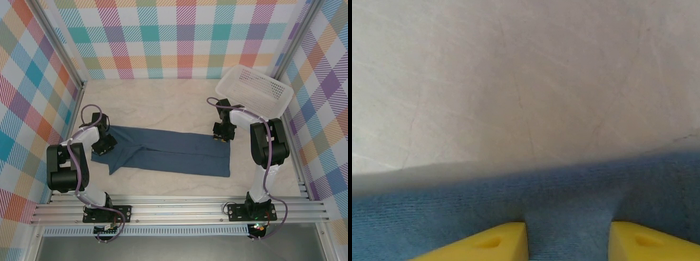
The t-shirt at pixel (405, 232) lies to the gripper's left.
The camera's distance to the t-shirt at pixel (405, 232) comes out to 92 mm.
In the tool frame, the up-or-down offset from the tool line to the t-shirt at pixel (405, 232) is 3 mm up.
